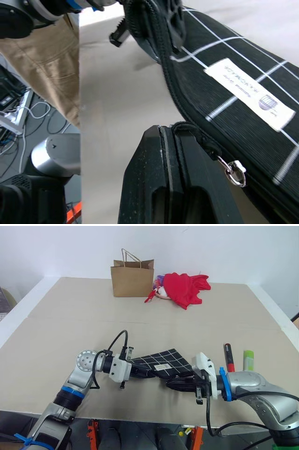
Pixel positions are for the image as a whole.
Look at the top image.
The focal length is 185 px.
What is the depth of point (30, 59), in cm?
62.0
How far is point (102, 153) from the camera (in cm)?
17.7
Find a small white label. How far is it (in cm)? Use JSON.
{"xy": [249, 94], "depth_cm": 11.9}
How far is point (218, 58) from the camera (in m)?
0.136
